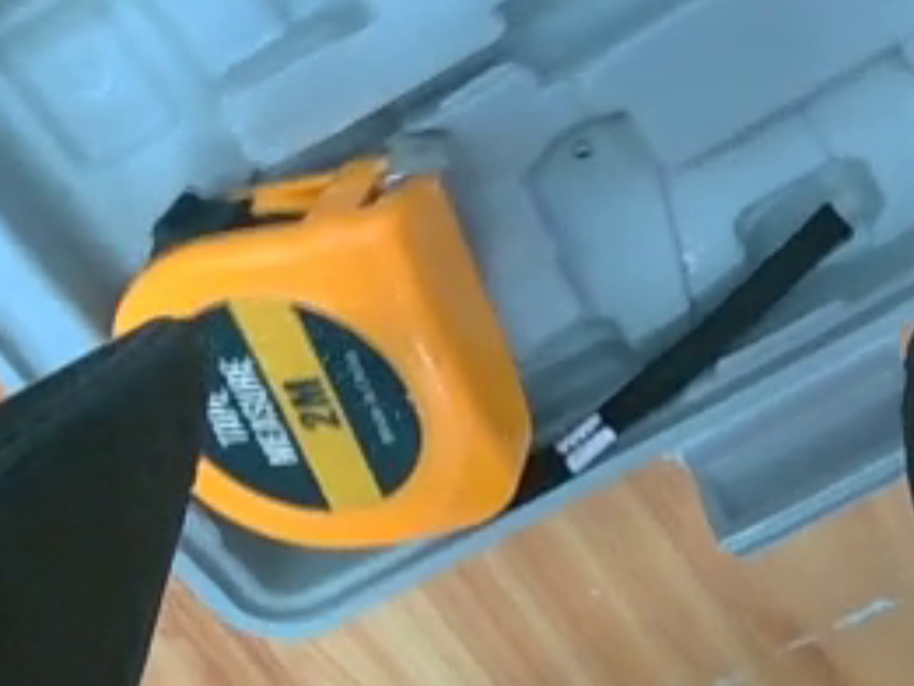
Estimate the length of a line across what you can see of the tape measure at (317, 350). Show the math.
Actual size ≈ 5.9 cm
Opposite edges: (257, 185), (387, 544)
Apparent size = √((387 − 257)² + (544 − 185)²) = 382 px
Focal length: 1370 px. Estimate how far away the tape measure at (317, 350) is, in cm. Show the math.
Distance from the camera = focal length × actual size / apparent size = 1370 × 5.9 / 382 = 21.2 cm
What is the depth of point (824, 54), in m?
0.21
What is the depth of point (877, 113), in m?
0.22
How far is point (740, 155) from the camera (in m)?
0.22
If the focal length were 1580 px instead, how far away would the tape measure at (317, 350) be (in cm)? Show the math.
Distance from the camera = focal length × actual size / apparent size = 1580 × 5.9 / 382 = 24.4 cm
